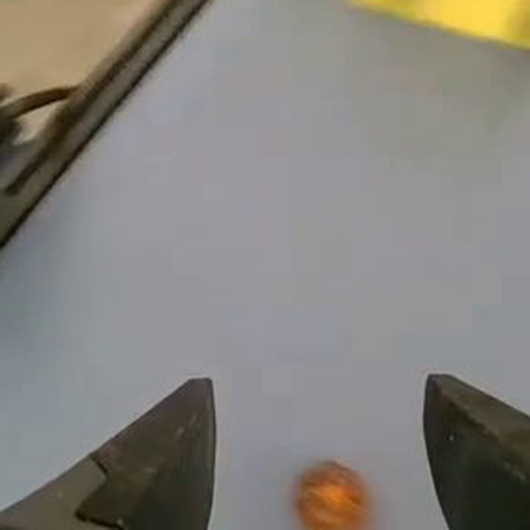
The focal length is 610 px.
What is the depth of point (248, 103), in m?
0.28
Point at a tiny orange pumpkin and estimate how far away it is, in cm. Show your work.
Location: (330, 497)
Opposite edges: (293, 502), (369, 502)
Apparent span = 369 - 293 = 76 px
Physical span ~ 2.5 cm
Distance = focal length * physical span / apparent span = 610 * 2.5 / 76 = 20.1 cm
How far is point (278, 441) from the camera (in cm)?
21.2
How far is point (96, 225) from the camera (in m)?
0.25
